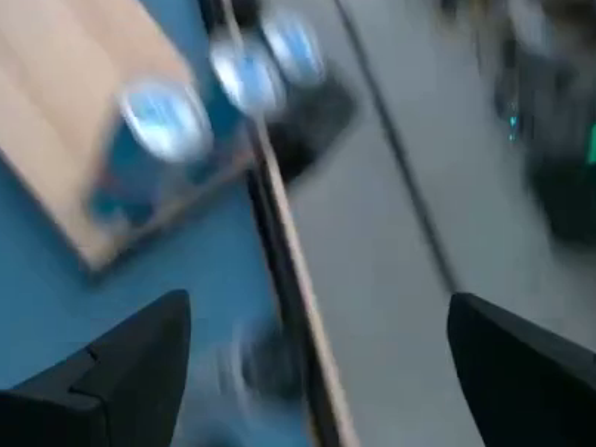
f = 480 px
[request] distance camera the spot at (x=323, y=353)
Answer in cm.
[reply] Around 46.3 centimeters
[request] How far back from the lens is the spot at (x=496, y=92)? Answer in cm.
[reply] Around 267.4 centimeters
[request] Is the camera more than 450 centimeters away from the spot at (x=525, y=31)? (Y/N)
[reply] N
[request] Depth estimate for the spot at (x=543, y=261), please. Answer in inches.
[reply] Around 90.1 inches
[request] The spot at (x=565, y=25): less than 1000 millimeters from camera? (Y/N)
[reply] N
